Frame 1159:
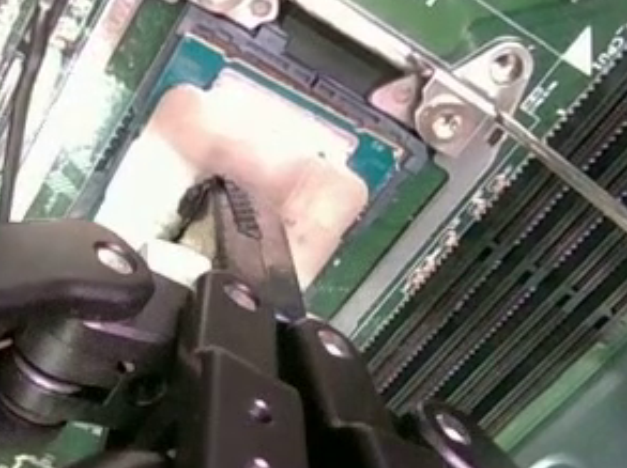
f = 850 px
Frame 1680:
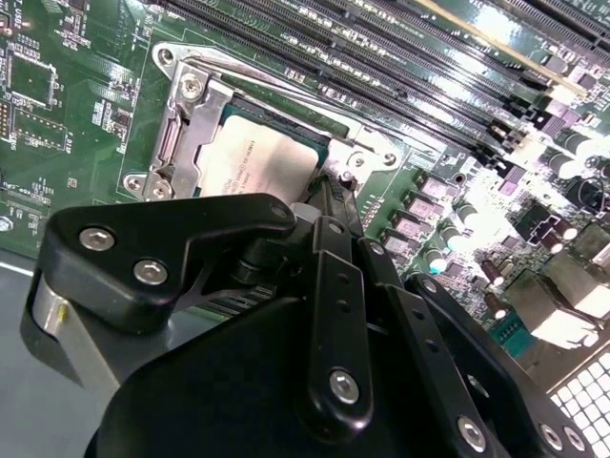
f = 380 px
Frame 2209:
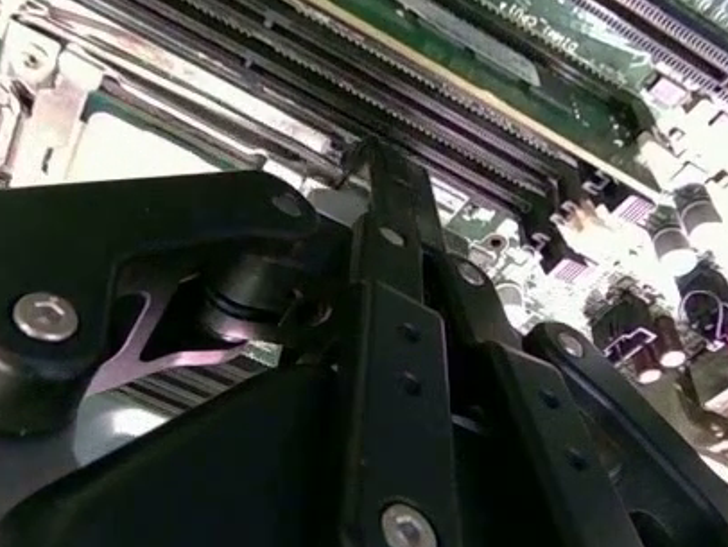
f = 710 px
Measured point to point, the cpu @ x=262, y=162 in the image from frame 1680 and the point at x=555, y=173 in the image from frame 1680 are 12.4 cm apart.
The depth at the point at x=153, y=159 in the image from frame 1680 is 15.3 cm.
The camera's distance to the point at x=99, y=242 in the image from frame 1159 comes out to 11.4 cm.
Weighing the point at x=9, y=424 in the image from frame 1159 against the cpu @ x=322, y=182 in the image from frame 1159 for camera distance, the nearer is the point at x=9, y=424 in the image from frame 1159.
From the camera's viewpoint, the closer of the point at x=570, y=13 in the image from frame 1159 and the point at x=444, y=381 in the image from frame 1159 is the point at x=570, y=13 in the image from frame 1159.
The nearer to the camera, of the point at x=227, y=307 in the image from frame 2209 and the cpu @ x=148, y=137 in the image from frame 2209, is the point at x=227, y=307 in the image from frame 2209.
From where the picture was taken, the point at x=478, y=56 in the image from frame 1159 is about 16.0 cm away.
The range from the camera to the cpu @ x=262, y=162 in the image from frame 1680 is 15.0 cm.
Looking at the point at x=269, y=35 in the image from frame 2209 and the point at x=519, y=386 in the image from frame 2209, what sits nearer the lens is the point at x=519, y=386 in the image from frame 2209.
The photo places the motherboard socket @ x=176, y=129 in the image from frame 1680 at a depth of 14.7 cm.
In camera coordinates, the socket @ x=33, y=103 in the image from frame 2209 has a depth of 15.7 cm.
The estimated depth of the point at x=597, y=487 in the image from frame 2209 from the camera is 8.6 cm.
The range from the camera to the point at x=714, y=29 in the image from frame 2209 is 13.2 cm.
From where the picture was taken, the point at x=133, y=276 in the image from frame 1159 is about 11.1 cm away.
